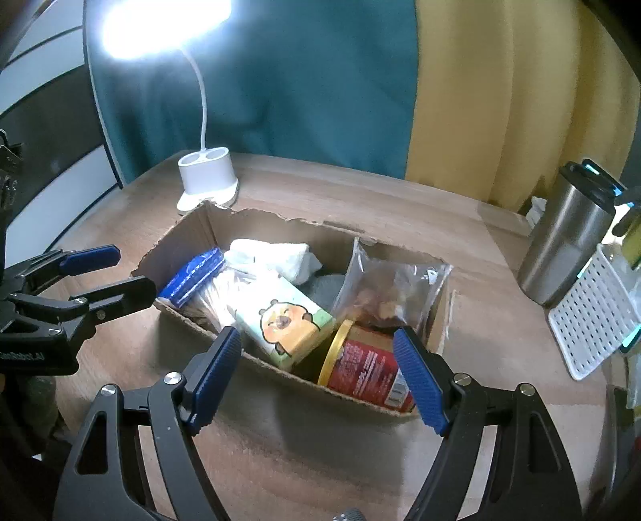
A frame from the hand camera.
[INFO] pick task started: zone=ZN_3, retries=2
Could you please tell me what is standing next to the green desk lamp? The lamp is white, not green.
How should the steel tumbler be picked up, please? Grip its body firmly and keep it upright.
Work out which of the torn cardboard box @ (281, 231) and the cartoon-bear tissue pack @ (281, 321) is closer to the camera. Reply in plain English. It's the cartoon-bear tissue pack.
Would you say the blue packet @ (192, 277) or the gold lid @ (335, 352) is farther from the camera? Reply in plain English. The blue packet lies farther out.
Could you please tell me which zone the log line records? The log line records zone ZN_3.
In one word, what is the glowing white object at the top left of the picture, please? Lamp
